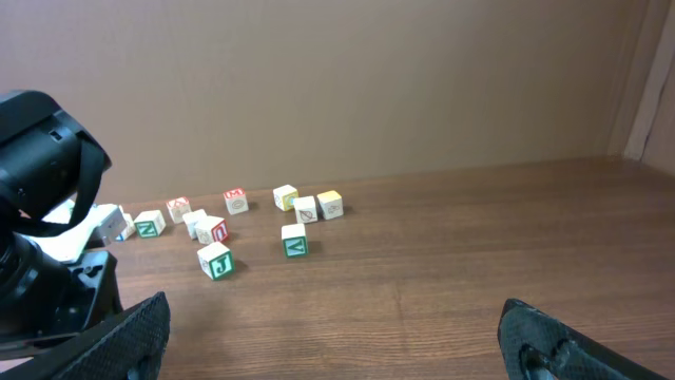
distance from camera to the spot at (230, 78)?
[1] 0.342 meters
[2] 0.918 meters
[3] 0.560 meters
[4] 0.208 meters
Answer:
[3] 0.560 meters
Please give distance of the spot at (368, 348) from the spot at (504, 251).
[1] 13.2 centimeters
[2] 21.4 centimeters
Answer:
[2] 21.4 centimeters
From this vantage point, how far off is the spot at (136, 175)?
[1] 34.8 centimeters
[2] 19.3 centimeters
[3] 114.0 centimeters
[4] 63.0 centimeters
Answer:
[4] 63.0 centimeters
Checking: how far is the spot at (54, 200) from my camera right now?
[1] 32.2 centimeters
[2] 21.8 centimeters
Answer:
[2] 21.8 centimeters
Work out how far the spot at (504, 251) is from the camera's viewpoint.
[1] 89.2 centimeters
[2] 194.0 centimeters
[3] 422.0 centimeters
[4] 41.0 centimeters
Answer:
[4] 41.0 centimeters
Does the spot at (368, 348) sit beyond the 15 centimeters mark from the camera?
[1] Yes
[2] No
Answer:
[1] Yes
